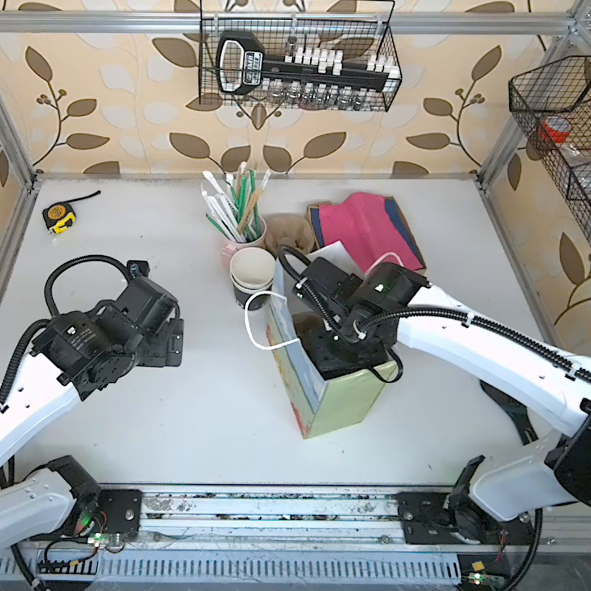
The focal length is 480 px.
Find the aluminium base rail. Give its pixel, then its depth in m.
(202, 534), 0.743 m
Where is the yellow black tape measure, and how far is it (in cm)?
(59, 217), 111.0 cm
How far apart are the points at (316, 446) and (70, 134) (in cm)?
87.9
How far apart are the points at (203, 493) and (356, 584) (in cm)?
25.7
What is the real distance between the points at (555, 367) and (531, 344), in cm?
2.8
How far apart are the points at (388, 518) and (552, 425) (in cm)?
41.6
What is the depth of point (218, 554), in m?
0.72
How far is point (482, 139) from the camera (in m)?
1.17
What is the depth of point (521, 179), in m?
1.15
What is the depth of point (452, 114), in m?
1.12
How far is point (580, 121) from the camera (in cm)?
88.9
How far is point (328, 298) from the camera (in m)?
0.60
